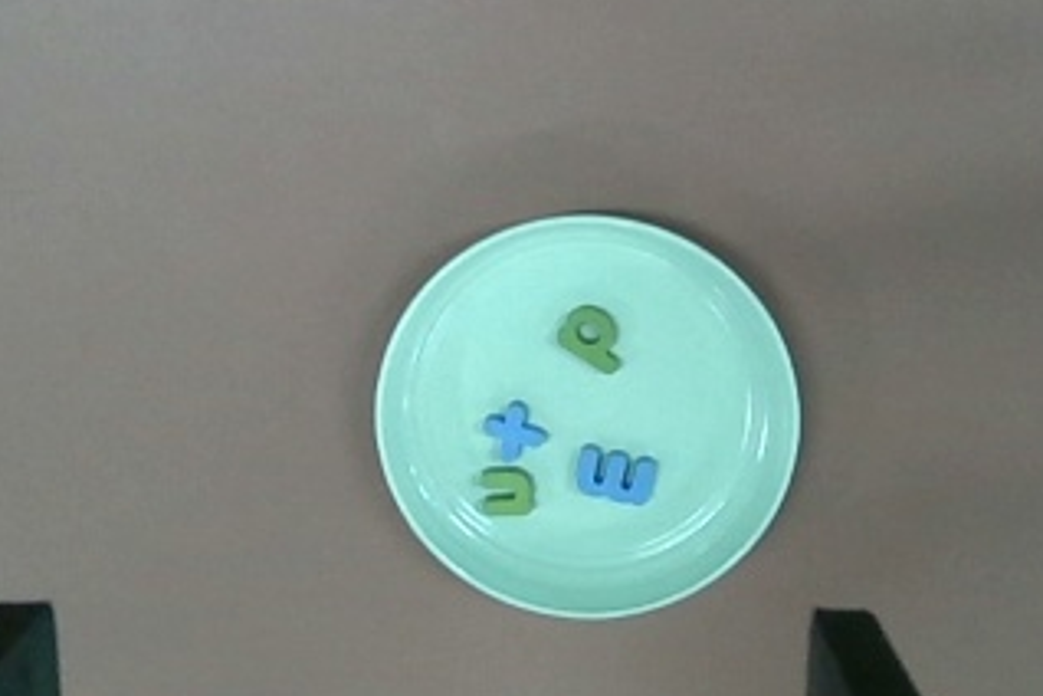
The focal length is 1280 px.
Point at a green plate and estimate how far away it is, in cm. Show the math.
Position in the image: (585, 382)
Opposite edges: (378, 416), (798, 416)
Size in the image = 798 - 378 = 420 px
Actual size ≈ 19.9 cm
Distance = focal length * actual size / size in the image = 1280 * 19.9 / 420 = 60.6 cm
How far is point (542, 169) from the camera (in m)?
0.606
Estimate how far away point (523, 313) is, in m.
0.615
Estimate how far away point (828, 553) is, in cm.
63.0
